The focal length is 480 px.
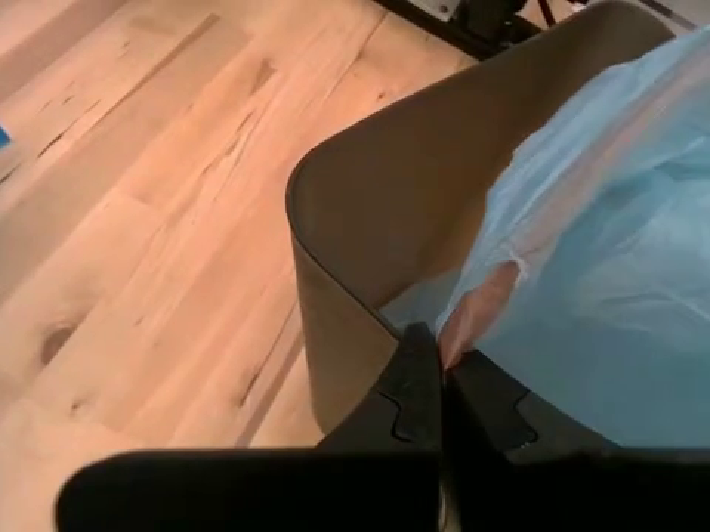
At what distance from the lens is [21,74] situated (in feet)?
1.257

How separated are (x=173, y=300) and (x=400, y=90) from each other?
28.5 cm

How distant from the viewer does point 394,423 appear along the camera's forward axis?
0.063 meters

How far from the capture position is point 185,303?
1.105ft

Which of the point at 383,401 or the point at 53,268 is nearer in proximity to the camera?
the point at 383,401

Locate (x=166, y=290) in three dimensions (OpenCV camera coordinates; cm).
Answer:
(-12.8, 1.7, 33.8)

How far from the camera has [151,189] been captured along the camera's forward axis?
36.6cm

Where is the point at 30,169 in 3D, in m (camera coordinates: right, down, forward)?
(-0.227, -0.068, 0.353)

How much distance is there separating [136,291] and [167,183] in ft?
0.287

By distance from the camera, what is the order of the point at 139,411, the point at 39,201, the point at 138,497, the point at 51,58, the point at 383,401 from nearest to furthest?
the point at 138,497 < the point at 383,401 < the point at 139,411 < the point at 39,201 < the point at 51,58

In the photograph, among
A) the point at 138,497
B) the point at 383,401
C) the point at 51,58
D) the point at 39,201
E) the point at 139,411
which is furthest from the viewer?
the point at 51,58

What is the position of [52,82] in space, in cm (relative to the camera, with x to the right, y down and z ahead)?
(-23.1, -14.1, 38.6)

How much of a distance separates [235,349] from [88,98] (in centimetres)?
23.2

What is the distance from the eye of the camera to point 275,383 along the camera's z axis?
327mm

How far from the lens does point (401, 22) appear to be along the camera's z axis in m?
0.501

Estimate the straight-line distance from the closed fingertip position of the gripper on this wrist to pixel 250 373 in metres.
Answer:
0.241

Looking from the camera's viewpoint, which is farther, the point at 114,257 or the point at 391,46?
the point at 391,46

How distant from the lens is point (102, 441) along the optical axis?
293mm

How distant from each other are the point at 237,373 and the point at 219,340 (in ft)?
0.084

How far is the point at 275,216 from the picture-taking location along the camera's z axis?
1.241ft

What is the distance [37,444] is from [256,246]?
17.8 cm

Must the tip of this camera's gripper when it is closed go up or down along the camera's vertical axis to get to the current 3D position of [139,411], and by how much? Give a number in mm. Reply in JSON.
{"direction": "down", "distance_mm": 70}

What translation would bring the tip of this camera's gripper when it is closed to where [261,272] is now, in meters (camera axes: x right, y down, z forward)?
(-0.087, -0.015, 0.249)

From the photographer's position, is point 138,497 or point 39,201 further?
point 39,201

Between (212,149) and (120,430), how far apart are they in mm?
215

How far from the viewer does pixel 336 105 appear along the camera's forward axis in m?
0.437

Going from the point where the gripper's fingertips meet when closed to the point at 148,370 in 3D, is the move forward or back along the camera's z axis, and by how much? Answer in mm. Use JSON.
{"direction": "forward", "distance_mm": 207}
